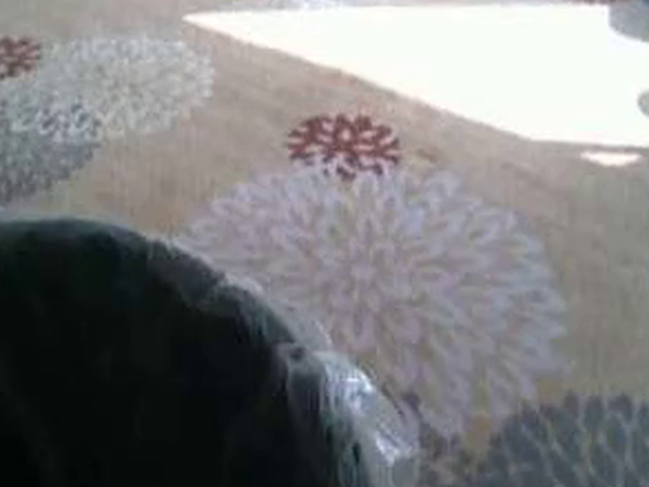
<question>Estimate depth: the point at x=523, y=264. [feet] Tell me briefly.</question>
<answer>Maybe 3.5 ft.</answer>
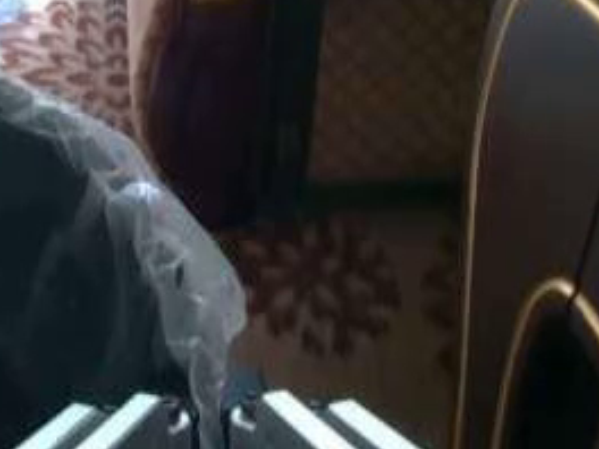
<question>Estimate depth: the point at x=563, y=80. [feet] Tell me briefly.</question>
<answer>Maybe 1.3 ft.</answer>
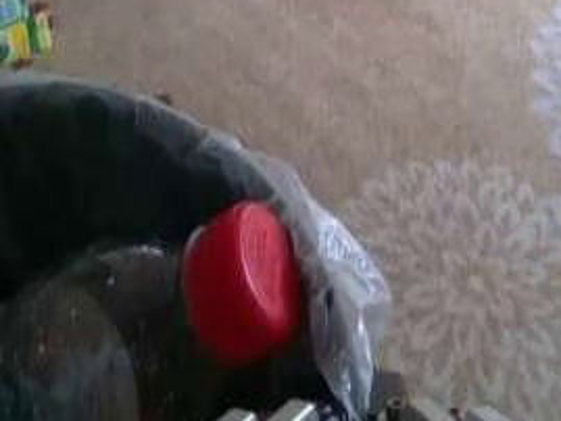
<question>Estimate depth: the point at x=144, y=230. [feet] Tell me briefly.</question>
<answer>Maybe 0.7 ft.</answer>
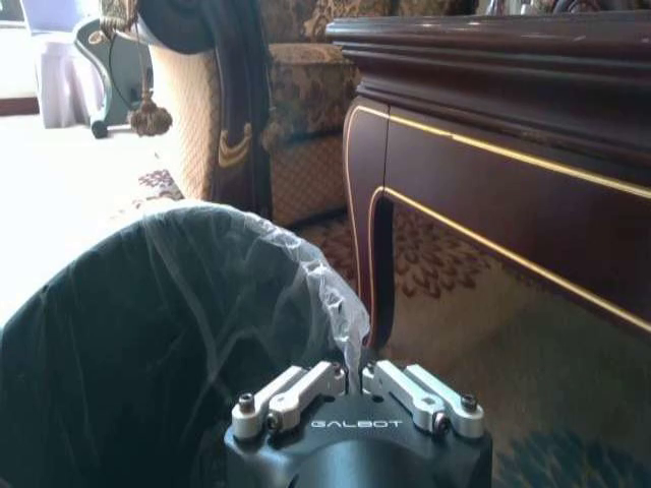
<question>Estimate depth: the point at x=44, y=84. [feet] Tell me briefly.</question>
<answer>Maybe 7.1 ft.</answer>
